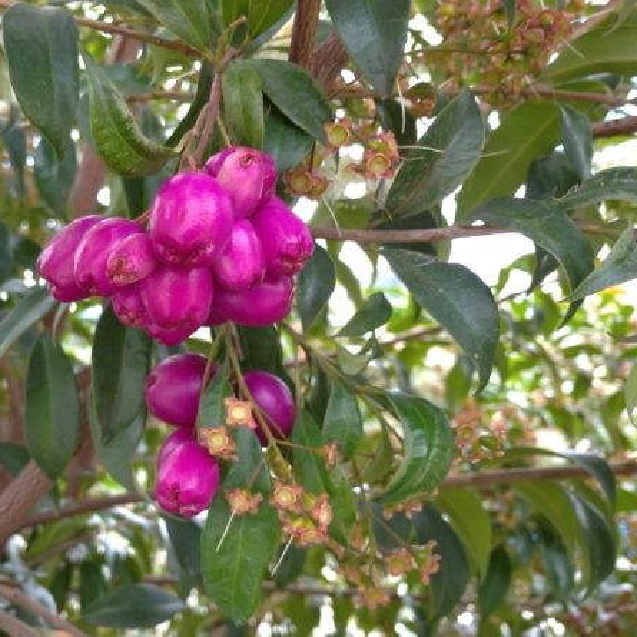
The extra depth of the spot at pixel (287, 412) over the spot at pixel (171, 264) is 62 millimeters.
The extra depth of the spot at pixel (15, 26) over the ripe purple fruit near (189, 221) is 62 millimeters.
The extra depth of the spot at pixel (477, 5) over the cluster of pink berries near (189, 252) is 110 millimeters.
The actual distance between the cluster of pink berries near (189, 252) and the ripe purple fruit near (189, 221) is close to 8 millimeters.
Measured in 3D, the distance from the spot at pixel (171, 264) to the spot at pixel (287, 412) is 78 millimeters.
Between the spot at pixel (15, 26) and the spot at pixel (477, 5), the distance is 135 millimeters.
